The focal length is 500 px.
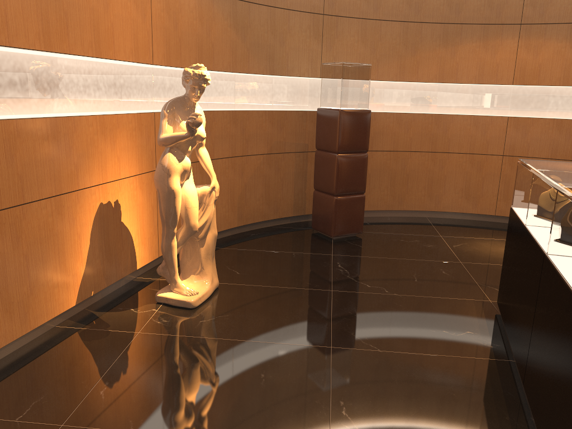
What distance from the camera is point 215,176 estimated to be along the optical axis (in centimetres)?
400

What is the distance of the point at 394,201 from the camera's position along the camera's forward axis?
6.94 m

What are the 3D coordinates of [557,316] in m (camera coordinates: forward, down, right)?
(2.31, 0.48, 1.27)

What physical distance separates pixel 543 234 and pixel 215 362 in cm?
207

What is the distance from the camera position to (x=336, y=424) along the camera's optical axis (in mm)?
2543

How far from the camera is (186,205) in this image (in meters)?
3.82

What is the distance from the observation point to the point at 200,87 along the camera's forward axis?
11.8 ft

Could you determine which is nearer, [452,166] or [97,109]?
[97,109]

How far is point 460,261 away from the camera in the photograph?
5.19 m

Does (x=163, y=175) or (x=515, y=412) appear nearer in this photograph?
(x=515, y=412)

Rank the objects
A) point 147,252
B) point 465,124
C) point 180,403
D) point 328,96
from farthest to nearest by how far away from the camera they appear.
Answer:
point 465,124 → point 328,96 → point 147,252 → point 180,403

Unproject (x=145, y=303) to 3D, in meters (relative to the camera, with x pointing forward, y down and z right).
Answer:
(3.91, 0.70, -1.11)

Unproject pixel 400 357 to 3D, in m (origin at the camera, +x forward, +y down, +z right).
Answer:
(3.23, 0.93, 0.74)

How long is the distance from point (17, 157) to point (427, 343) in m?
2.89

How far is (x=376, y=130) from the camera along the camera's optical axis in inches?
262

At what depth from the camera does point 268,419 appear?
256 cm

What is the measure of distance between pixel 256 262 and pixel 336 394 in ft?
7.46

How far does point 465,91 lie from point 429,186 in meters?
1.33

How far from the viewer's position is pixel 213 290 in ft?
13.6

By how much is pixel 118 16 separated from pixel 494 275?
4.04 metres

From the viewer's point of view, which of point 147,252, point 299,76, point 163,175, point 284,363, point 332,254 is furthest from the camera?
point 299,76

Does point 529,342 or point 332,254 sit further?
point 332,254

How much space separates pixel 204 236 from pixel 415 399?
206cm
